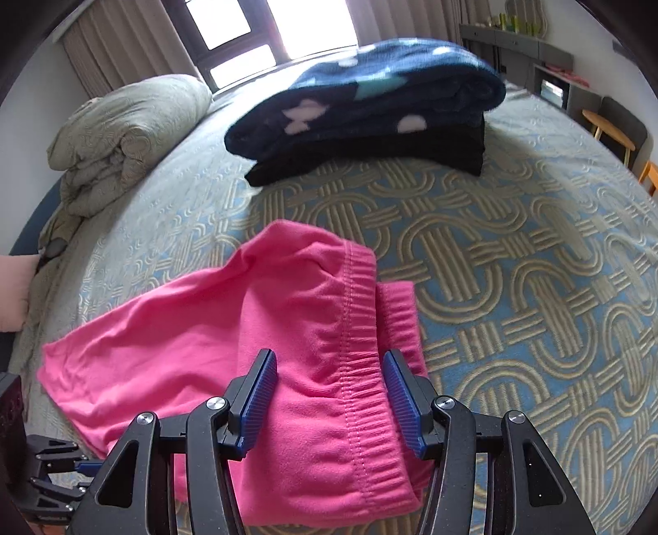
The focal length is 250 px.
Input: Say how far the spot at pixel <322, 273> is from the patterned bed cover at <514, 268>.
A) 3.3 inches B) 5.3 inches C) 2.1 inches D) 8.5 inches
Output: B)
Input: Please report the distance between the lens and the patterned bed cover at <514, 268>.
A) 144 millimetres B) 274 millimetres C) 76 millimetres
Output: A)
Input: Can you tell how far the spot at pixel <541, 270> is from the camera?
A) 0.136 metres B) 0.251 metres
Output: A)
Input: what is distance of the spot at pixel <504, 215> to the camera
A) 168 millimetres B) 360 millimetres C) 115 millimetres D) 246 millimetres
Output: A)
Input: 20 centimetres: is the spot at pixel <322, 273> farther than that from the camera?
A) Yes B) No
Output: B)
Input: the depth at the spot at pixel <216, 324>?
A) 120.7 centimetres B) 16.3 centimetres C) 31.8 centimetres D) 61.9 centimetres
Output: B)
